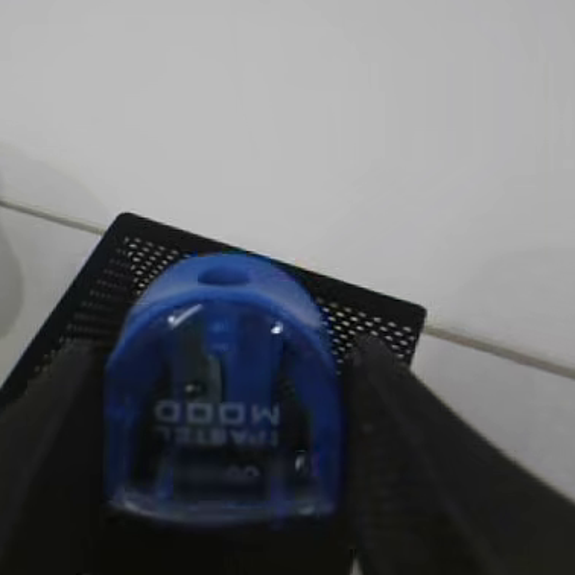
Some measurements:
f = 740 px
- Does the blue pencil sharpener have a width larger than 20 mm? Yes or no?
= yes
